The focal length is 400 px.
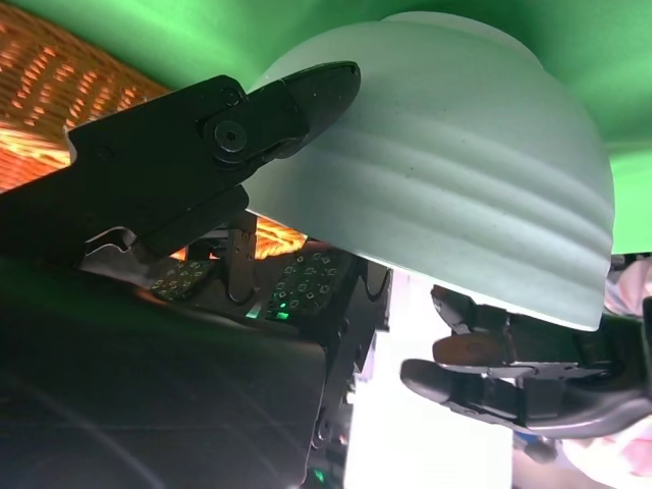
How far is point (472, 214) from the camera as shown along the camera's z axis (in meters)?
0.106

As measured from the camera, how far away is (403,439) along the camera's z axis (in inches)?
86.00

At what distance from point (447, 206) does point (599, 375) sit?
0.604ft

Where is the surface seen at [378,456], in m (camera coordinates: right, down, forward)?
(0.274, 1.240, 2.283)

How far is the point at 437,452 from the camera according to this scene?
2.032 m

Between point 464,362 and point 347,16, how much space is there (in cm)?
19.2

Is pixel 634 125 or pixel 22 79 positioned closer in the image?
pixel 22 79

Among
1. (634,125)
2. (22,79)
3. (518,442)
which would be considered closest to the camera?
(22,79)

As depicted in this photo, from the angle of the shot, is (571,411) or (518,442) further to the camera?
(518,442)

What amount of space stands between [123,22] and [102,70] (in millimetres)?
35

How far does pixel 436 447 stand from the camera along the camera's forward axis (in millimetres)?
2042

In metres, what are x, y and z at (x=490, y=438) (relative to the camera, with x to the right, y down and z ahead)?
(0.759, 0.929, 1.868)

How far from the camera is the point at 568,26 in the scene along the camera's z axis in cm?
18.3

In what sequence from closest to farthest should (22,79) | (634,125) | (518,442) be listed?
(22,79) < (634,125) < (518,442)

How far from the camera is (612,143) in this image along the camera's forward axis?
0.267m

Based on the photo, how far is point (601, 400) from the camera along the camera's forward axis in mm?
215

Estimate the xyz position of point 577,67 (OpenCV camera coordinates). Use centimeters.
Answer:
(13.0, -9.3, 20.6)

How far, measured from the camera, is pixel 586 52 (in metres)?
0.196

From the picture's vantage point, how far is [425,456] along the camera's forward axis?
2.072 meters

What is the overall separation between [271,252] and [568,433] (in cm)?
25.3

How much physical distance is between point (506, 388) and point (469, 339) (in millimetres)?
43

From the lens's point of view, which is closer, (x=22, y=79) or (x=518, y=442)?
(x=22, y=79)

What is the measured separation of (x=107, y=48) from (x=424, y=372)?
0.272m
